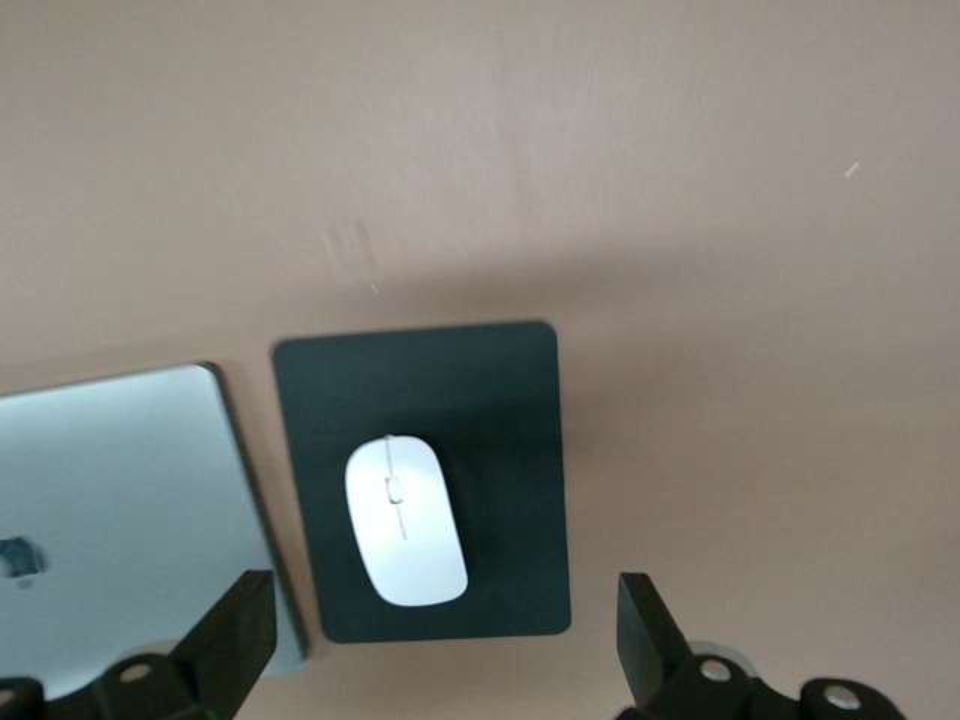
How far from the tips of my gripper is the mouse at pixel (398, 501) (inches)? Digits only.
6.8
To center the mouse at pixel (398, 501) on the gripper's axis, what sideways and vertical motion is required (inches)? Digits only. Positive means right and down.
(-1.5, 1.2)
